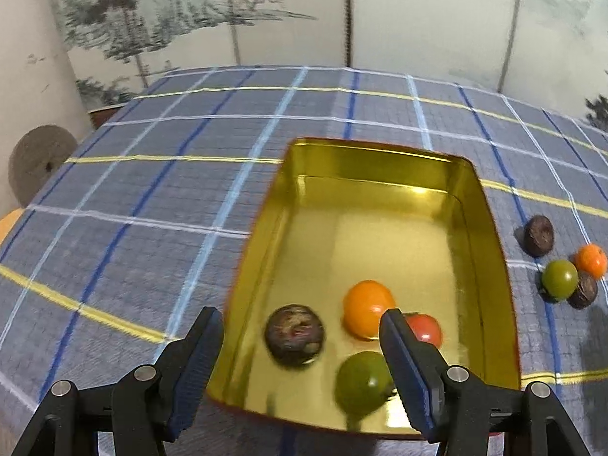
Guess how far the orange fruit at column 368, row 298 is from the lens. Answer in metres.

0.186 metres

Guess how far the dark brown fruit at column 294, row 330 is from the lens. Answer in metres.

0.178 metres

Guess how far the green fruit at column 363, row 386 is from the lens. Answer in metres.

0.150 metres

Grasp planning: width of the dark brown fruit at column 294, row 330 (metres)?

0.037 metres

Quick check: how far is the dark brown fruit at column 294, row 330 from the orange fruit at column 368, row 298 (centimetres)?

5.0 centimetres

